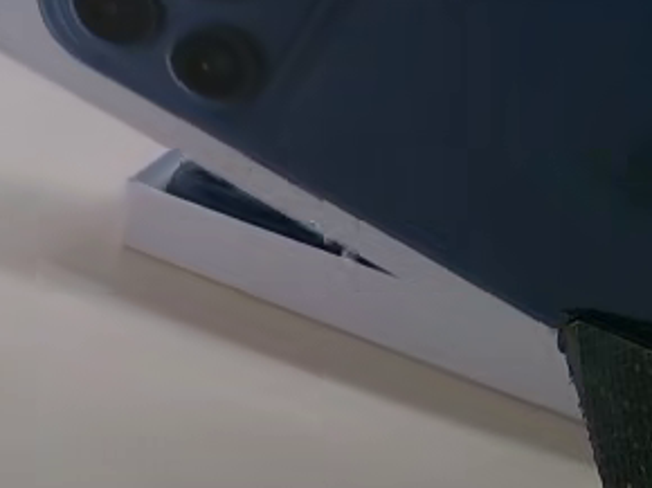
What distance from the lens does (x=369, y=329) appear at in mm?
227

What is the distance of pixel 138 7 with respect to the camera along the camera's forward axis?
0.483 ft

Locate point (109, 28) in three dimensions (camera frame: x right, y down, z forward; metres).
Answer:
(-0.038, -0.038, 0.151)

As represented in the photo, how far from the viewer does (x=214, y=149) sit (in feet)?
0.533

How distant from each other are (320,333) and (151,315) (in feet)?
0.142

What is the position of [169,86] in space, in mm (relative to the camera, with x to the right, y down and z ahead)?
(-27, -28, 154)

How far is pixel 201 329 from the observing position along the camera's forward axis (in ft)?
0.723

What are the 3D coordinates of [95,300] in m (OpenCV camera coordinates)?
(-0.058, 0.014, 0.219)

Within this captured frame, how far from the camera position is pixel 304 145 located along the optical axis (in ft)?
0.504

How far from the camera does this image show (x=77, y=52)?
15.6cm

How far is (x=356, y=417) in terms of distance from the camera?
0.204 metres

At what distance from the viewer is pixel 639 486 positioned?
3.58 inches

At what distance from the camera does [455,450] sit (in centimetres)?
19.9
